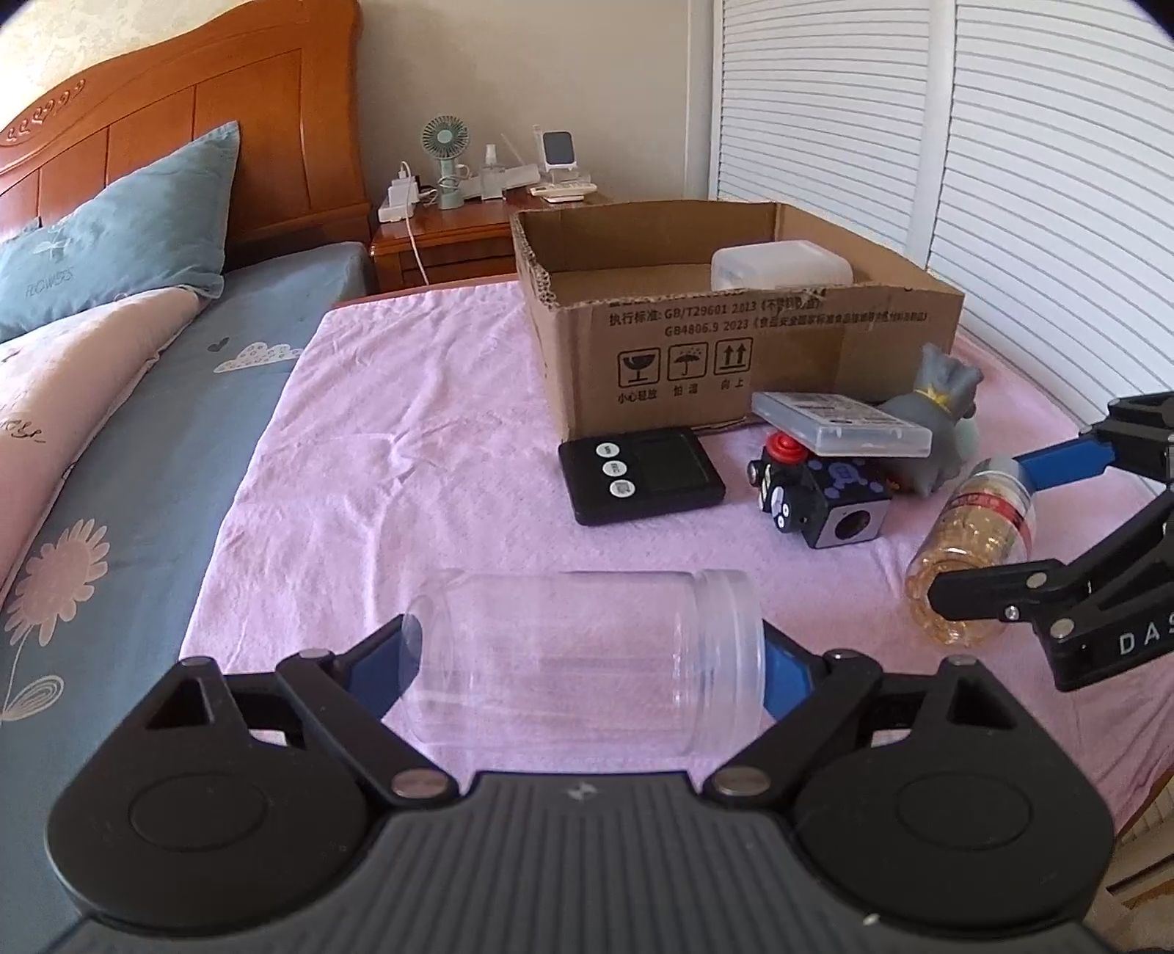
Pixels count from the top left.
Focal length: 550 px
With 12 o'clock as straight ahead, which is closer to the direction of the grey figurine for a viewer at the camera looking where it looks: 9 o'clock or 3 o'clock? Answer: 3 o'clock
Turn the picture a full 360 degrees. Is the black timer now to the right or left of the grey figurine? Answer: left
